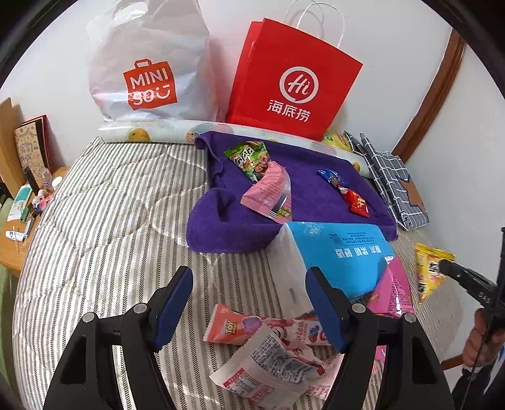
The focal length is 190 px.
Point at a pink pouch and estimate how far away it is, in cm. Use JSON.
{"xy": [269, 197], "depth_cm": 22.1}
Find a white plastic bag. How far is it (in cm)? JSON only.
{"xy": [151, 70], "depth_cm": 21.4}
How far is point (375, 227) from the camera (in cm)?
22.0
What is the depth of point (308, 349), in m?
0.138
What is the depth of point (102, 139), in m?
0.255
